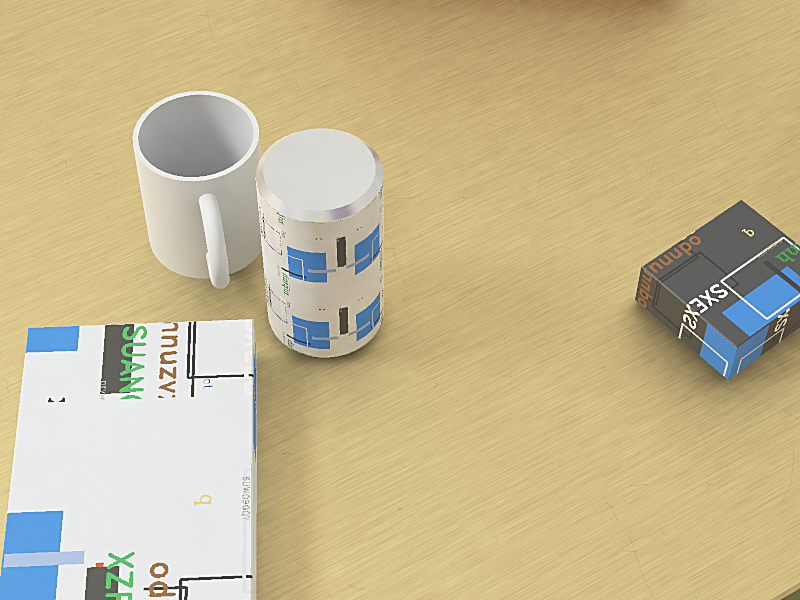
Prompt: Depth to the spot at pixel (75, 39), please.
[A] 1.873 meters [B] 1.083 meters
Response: [B]

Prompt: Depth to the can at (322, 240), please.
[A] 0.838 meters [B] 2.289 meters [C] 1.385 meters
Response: [A]

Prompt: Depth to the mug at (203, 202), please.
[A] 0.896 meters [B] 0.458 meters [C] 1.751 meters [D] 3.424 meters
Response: [A]

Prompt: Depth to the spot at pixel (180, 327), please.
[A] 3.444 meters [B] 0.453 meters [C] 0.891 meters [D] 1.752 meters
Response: [C]

